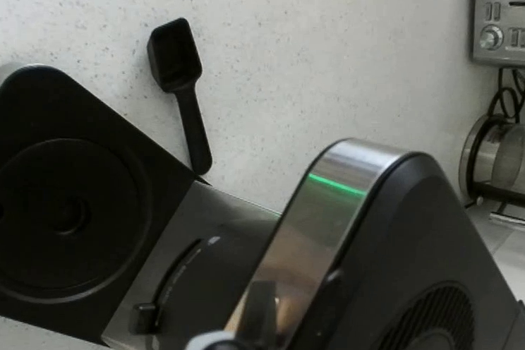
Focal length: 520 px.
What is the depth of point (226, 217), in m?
0.429
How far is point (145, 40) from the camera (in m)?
0.423
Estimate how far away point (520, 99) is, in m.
1.066
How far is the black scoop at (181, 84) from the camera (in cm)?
46.2
